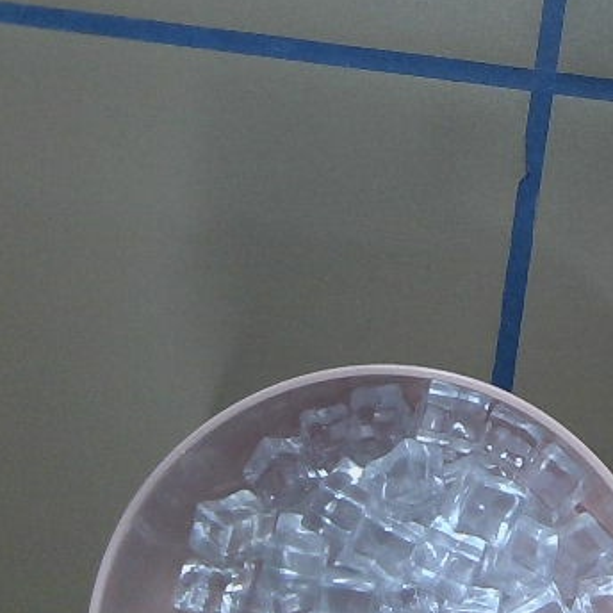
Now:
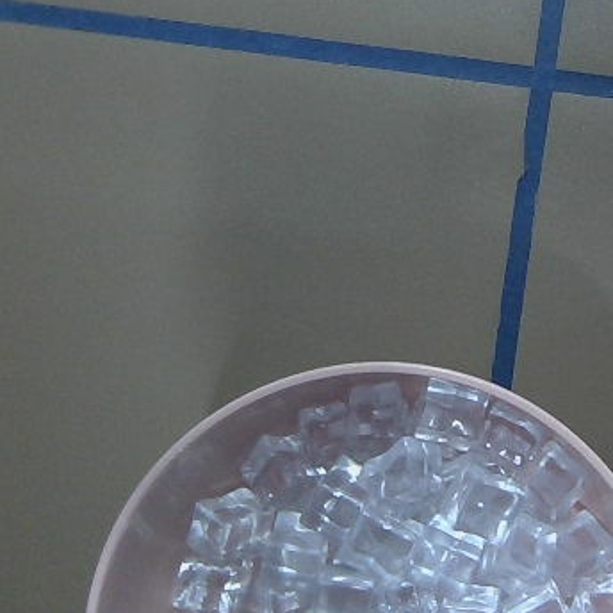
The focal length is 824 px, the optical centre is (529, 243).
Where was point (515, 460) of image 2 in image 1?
[516, 462]
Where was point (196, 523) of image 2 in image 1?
[198, 524]
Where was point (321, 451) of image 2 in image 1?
[322, 453]
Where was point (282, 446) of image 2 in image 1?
[283, 448]
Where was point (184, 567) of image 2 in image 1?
[186, 569]
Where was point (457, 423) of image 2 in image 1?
[458, 425]
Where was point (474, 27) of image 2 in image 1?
[475, 30]
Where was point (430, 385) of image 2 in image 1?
[431, 388]
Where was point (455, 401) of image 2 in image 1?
[456, 404]
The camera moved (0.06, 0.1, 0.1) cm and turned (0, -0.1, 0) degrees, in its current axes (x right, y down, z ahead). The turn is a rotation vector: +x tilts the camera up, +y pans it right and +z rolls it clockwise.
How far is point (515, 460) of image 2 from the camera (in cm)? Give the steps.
Match in image 1: (516, 462)
Lens distortion: small
Without the rotation = (516, 462) rotated by (0, 0.1, 0) degrees = (517, 462)
Shift in x = 517 - 515 = 2 px, too small to triangulate
Depth ≈ 31.7 cm
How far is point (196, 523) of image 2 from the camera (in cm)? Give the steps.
Match in image 1: (198, 524)
Lens distortion: small
Without the rotation = (198, 524) rotated by (0, 0.1, 0) degrees = (200, 524)
Shift in x = 200 - 196 = 4 px, too small to triangulate
Depth ≈ 31.9 cm
